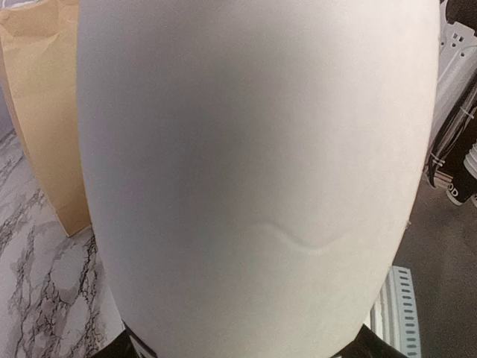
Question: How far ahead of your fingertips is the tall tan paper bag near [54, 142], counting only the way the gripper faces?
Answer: Roughly 13.3 cm

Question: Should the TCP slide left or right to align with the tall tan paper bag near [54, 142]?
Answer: Left

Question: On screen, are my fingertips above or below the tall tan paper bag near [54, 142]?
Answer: Below

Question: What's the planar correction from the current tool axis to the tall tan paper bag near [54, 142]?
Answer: Left by 18.7 cm, then up by 4.2 cm

